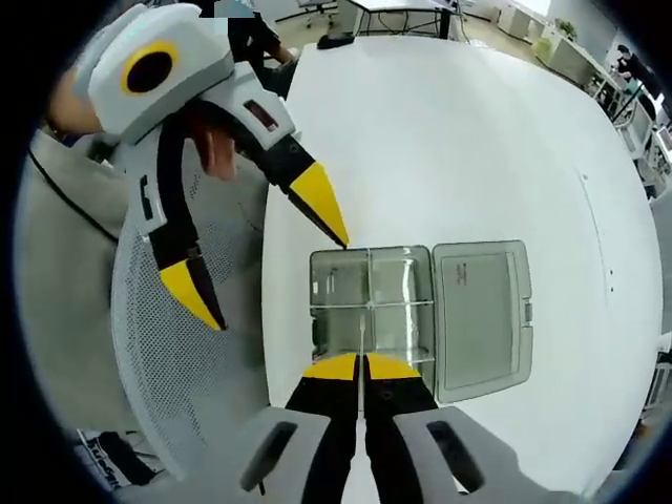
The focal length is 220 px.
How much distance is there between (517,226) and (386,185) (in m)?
0.187

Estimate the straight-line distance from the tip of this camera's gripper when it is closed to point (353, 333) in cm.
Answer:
11.0

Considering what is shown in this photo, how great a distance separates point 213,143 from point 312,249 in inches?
6.61

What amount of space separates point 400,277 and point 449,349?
0.311 ft

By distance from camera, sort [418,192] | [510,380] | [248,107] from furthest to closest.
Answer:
1. [418,192]
2. [510,380]
3. [248,107]

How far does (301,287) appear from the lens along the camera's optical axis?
0.828ft

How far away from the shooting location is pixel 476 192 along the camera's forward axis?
253mm

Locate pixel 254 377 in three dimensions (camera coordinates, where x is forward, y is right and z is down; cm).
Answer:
(25.6, -13.7, 17.1)

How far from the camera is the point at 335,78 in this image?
0.336m

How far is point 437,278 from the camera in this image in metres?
0.206

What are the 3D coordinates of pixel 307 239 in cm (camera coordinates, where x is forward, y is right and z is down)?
(26.4, -5.4, -1.9)

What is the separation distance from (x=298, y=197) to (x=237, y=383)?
27.1 cm

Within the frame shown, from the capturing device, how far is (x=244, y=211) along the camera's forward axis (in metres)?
0.279

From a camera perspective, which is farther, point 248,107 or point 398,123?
point 398,123

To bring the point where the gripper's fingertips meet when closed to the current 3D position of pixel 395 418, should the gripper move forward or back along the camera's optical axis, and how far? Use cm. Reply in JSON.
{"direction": "back", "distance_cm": 7.4}

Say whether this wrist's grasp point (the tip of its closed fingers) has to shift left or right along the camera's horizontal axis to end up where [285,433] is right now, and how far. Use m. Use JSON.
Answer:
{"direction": "left", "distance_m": 0.031}

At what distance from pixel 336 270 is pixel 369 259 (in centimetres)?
3.9

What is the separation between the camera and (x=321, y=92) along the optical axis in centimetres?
32.7

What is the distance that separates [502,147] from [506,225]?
0.463ft

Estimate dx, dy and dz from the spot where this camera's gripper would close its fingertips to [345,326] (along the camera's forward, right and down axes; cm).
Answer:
(10.8, -1.8, 2.2)

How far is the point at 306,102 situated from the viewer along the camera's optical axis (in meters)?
0.325

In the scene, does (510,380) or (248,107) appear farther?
(510,380)

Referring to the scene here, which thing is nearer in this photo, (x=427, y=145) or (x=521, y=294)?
(x=521, y=294)

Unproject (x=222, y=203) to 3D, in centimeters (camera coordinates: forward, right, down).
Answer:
(25.0, -17.1, -6.9)

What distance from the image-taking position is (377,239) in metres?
0.254

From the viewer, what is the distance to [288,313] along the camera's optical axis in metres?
0.248

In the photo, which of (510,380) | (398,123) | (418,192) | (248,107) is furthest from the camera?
(398,123)
